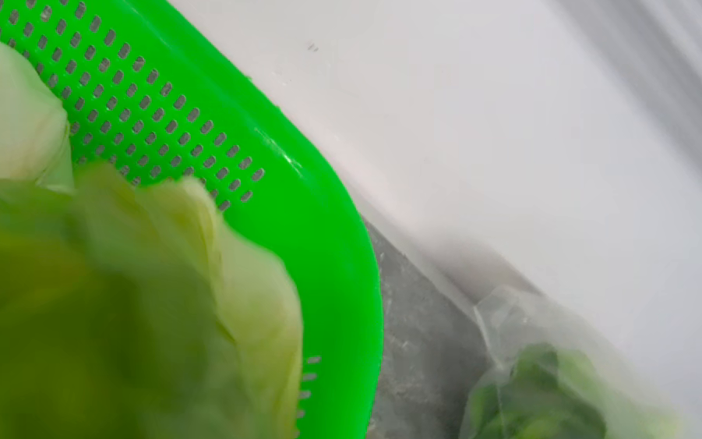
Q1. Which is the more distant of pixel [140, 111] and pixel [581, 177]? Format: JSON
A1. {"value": "pixel [581, 177]"}

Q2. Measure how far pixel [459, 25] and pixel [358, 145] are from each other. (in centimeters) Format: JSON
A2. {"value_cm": 10.5}

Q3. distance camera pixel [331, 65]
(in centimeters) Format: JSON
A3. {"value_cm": 36.9}

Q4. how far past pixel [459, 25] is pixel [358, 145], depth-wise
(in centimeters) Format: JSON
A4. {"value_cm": 6.6}

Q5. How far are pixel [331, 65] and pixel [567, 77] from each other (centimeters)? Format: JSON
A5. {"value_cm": 14.0}

